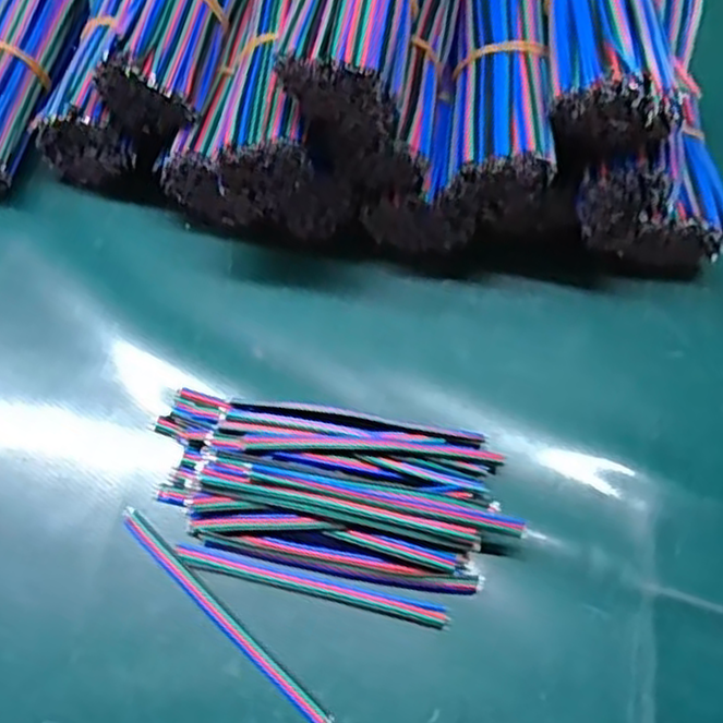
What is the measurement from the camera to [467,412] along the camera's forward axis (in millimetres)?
301

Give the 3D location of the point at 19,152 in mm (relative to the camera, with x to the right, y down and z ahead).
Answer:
(-139, -85, 313)

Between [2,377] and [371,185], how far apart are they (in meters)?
0.16

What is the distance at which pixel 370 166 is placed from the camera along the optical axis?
29.9cm

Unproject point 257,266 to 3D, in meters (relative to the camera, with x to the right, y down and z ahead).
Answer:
(-0.043, -0.039, 0.323)

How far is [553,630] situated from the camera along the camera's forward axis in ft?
0.89

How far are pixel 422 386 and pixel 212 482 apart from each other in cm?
9.0

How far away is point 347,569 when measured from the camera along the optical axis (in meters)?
0.27

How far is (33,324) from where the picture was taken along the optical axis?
0.984 ft

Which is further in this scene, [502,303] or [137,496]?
[502,303]

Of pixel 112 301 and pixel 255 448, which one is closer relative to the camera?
pixel 255 448

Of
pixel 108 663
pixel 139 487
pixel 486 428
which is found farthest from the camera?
pixel 486 428

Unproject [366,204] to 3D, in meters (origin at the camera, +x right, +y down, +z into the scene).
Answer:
(0.002, -0.061, 0.313)

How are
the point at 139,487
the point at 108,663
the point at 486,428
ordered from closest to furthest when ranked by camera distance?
1. the point at 108,663
2. the point at 139,487
3. the point at 486,428

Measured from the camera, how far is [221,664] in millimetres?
252

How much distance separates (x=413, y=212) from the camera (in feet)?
1.02

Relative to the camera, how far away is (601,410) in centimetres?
31.2

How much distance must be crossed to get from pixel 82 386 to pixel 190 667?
0.370ft

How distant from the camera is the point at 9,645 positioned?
0.25 metres

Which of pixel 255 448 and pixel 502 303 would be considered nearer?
pixel 255 448

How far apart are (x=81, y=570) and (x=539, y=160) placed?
21.2 cm

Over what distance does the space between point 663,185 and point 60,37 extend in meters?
0.25

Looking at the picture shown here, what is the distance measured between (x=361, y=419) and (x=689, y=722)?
0.15 meters
